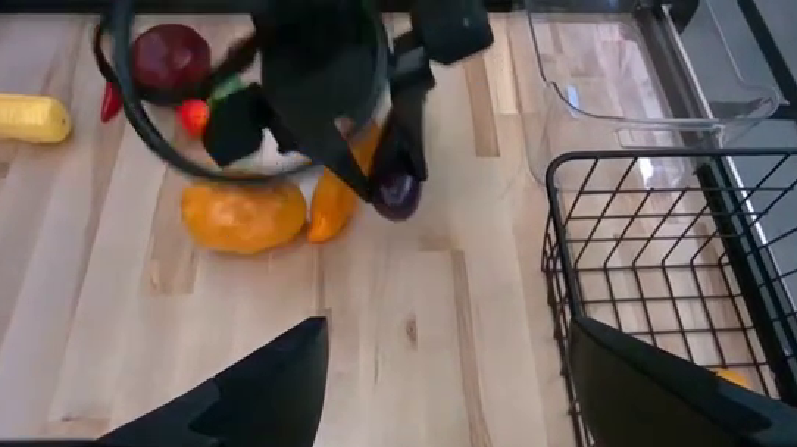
finger alignment to the dark red fruit near column 171, row 49 - 22.4 cm to the left; 8.4 cm up
the dark red fruit near column 171, row 49 depth - 41.4 cm
